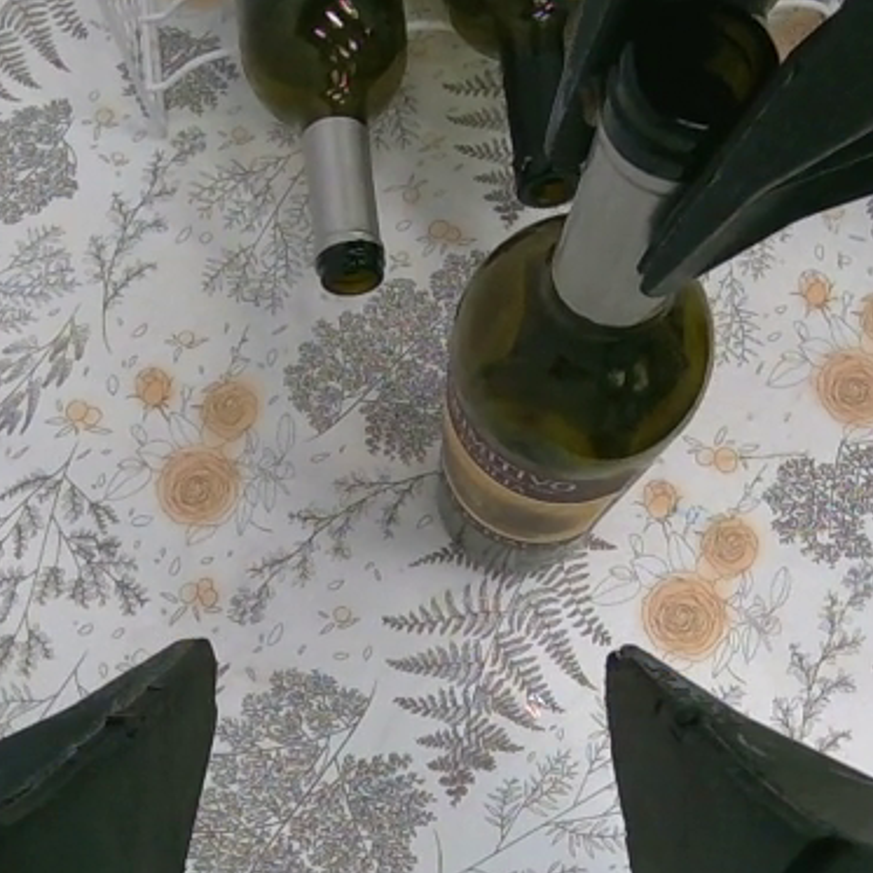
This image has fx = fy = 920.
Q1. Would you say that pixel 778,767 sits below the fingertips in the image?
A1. Yes.

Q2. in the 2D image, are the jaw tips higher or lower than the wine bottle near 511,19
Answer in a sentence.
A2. The jaw tips are lower in the 2D image.

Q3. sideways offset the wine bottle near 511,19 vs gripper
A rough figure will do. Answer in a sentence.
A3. To line the gripper up with the wine bottle near 511,19, it needs to move 40 millimetres to the right.

